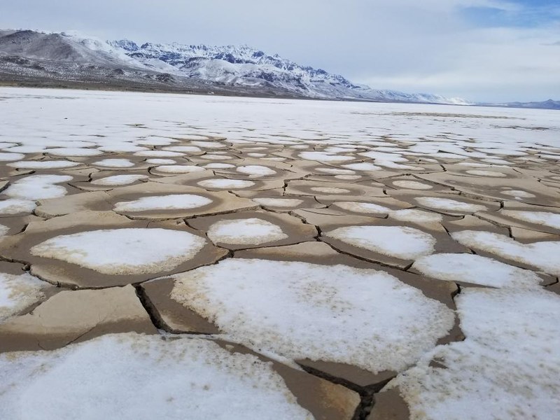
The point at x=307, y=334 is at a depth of 134.9cm.
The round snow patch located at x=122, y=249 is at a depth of 176.9cm.
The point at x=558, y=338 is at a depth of 136.8cm.
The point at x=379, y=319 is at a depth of 142.1cm.
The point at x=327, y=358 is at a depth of 126.9cm.
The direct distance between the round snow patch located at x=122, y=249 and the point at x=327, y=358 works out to 83.9cm.
